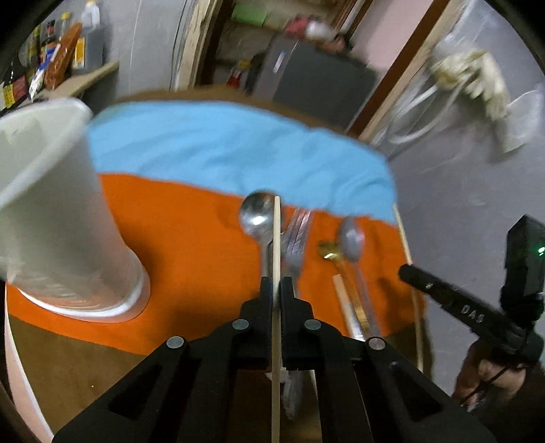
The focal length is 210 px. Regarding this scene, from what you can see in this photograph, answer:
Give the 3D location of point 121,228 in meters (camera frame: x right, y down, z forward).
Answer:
(-0.125, -0.002, 0.140)

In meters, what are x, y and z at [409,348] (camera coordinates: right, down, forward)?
(0.157, 0.136, 0.175)

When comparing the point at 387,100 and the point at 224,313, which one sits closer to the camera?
the point at 224,313

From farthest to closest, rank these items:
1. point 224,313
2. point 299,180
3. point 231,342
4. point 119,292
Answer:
point 299,180 > point 224,313 > point 119,292 > point 231,342

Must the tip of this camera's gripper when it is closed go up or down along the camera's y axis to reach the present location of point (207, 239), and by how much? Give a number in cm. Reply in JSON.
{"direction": "up", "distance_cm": 2.7}

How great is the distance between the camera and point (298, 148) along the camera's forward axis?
267mm

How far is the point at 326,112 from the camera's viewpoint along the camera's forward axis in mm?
979

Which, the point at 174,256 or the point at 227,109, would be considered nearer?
the point at 174,256

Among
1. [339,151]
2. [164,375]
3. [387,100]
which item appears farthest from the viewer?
[387,100]

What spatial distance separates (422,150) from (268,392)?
2.793 feet

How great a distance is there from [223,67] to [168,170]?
1.78 m

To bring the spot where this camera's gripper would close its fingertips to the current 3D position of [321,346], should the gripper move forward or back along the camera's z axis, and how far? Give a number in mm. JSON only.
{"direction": "back", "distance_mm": 60}

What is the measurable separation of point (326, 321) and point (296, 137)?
0.24 meters

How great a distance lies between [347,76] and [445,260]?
0.93 metres

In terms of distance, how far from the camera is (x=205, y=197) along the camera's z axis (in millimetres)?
187

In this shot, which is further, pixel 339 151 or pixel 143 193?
pixel 339 151

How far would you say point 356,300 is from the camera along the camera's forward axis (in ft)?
0.62

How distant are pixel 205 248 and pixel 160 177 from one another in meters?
0.09

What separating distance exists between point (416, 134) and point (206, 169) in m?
0.76

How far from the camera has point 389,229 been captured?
27.5cm

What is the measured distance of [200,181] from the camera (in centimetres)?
19.3

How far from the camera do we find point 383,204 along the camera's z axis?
29.7cm

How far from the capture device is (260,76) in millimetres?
1015

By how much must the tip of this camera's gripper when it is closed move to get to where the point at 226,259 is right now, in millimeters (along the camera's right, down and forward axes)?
(-38, -11, 36)

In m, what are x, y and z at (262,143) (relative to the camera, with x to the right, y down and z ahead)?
(-0.014, -0.107, 0.246)

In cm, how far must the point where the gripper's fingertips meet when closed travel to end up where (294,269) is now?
5.7

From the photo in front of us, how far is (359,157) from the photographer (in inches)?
12.12
